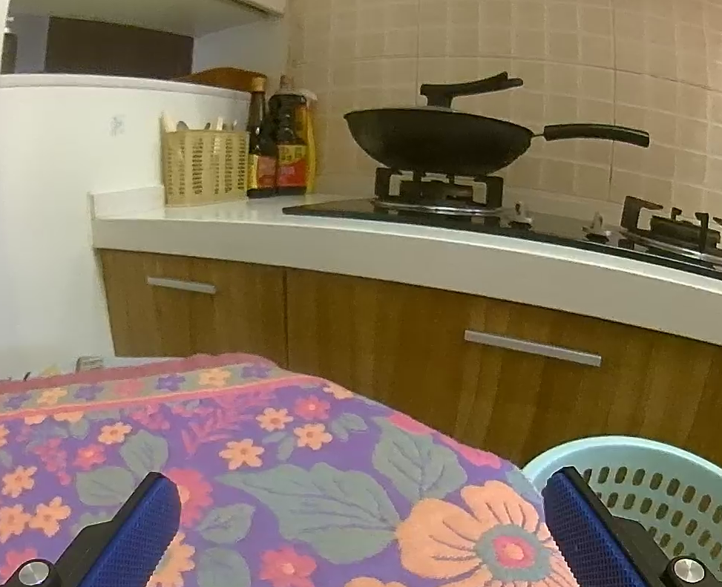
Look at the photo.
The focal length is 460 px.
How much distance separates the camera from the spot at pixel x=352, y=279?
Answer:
51.1 centimeters
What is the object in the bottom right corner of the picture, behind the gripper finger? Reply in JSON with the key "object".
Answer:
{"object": "light blue plastic basket with holes"}
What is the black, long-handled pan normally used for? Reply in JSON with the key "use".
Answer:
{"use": "cooking food, such as stir-frying"}
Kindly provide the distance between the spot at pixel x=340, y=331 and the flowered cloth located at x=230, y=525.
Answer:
33.8 centimeters
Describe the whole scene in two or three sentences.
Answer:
This is a kitchen with a pale countertop, wood-look cabinets and a tiled wall. Cookware sits on a black gas stove, with bottles and a utensil holder further along the counter. In the foreground, a colorful floral fabric lies between two blue gripper fingers, next to a perforated plastic container.
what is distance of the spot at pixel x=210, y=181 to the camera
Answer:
82.7 centimeters
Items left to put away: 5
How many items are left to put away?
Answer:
There are 5 items left to put away.
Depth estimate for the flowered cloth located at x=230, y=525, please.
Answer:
21.1 centimeters
